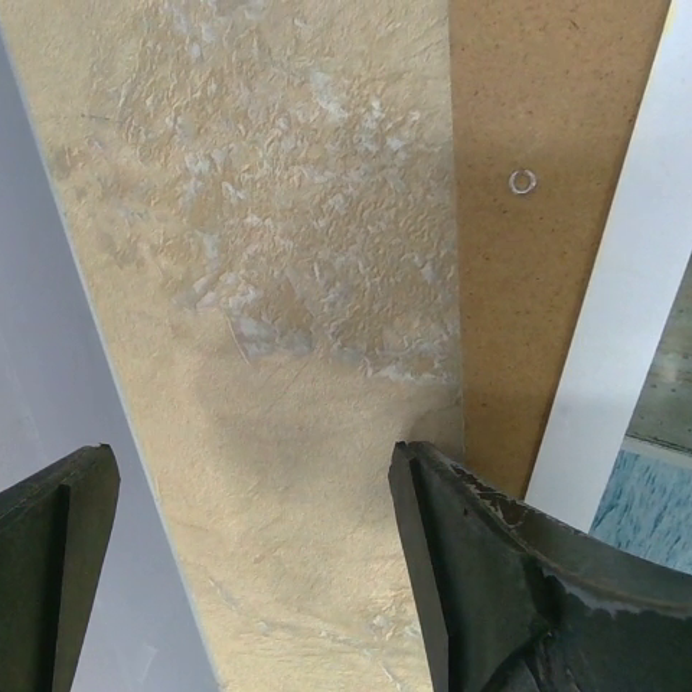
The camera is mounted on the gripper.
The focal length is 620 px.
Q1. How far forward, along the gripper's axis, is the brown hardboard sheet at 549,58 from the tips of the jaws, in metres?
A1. Approximately 0.027 metres.

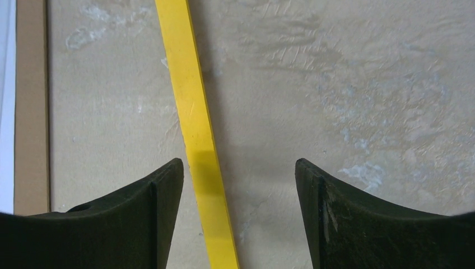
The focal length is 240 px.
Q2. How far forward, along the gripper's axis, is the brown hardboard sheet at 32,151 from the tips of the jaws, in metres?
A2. Approximately 0.030 metres.

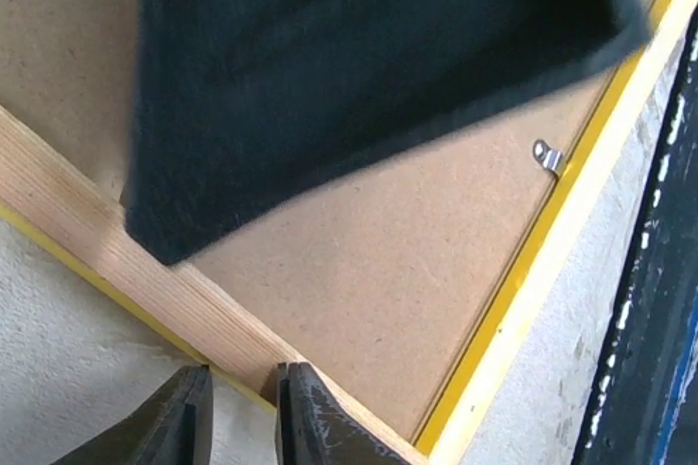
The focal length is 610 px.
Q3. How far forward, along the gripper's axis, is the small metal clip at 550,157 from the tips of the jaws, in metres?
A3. Approximately 0.095 metres.

